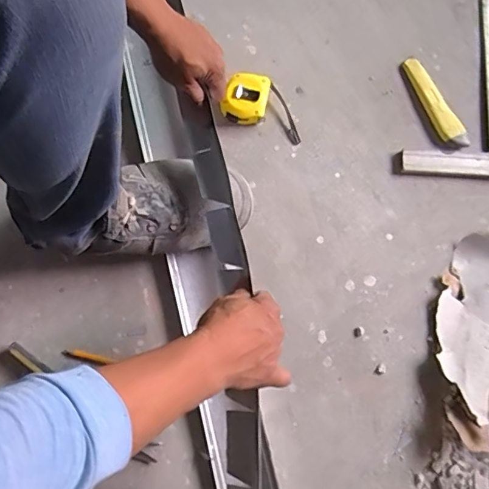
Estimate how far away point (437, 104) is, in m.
0.693
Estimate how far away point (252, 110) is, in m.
0.676
